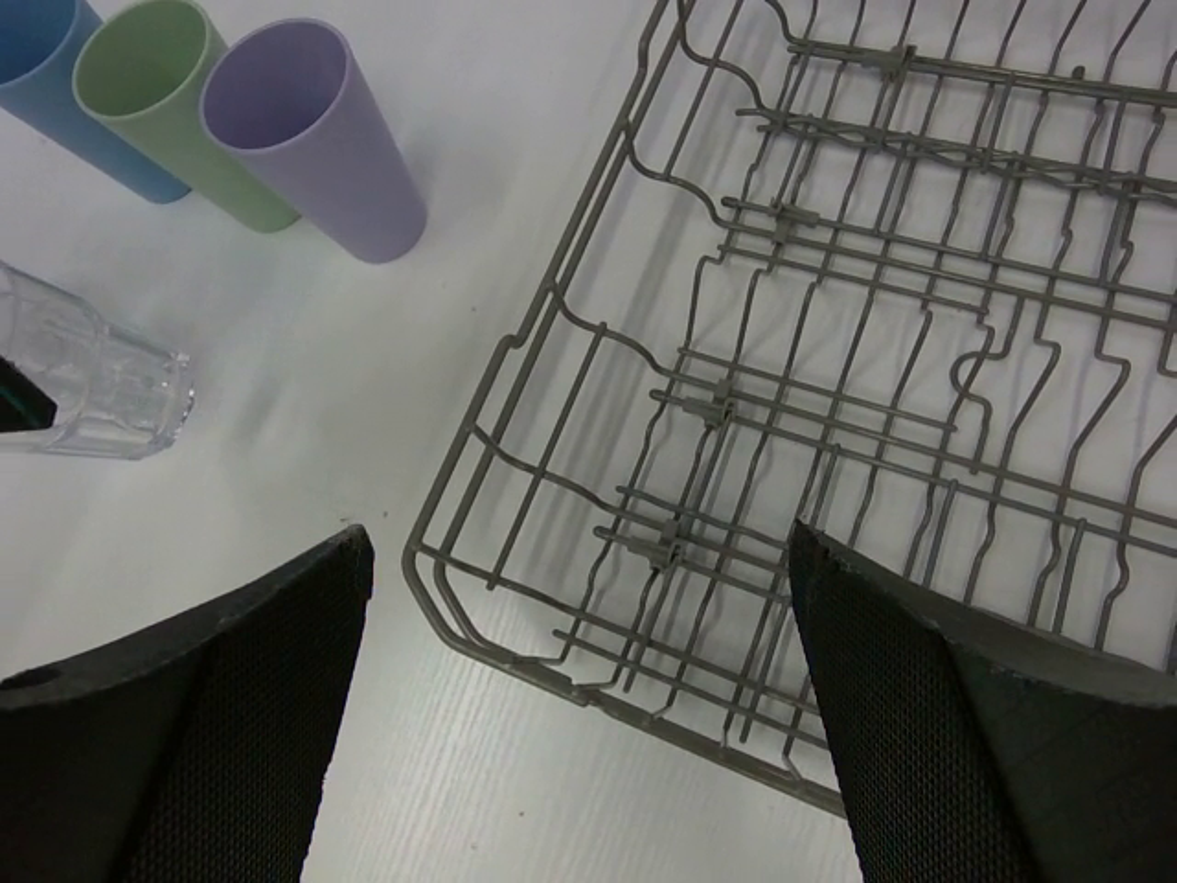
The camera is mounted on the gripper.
(1) To centre the dish rack at pixel (856,295), which direction would be productive to pan, right or left?
Options: right | left
Solution: right
(2) To get the green cup at pixel (144,65) centred in the shot as soon as possible, should the camera turn left or right?
Options: left | right
Solution: left
(3) Looking at this photo, which side of the blue cup at pixel (43,32) holds the upended lilac cup at pixel (287,102), right or left?
Options: left | right
Solution: right
(4) From the camera, which is not to the right of the other, the upended lilac cup at pixel (287,102) or the blue cup at pixel (43,32)?
Options: the upended lilac cup | the blue cup
Solution: the blue cup
(5) If the wrist turned the camera toward the green cup at pixel (144,65), would it be turning right or left?
Options: right | left
Solution: left
